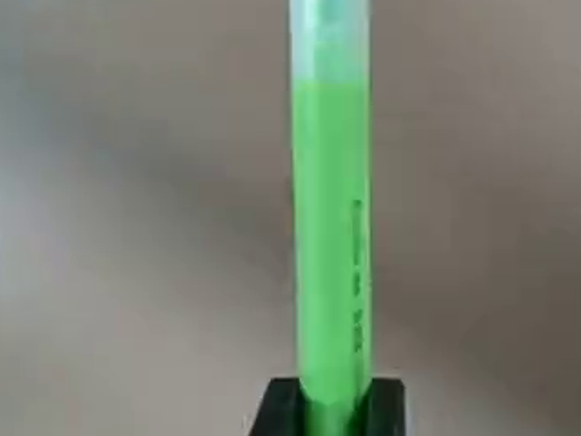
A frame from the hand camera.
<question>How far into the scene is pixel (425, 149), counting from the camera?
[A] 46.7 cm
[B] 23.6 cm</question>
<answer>A</answer>
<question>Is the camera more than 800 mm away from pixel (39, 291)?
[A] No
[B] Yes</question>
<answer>A</answer>
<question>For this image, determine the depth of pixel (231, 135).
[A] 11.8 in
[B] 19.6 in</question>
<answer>B</answer>
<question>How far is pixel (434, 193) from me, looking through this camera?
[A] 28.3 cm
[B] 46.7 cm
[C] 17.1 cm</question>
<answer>B</answer>
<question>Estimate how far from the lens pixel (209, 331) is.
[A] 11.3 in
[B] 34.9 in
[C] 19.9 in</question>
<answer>C</answer>
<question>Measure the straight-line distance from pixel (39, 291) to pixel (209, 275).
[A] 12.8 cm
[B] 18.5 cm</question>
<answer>A</answer>
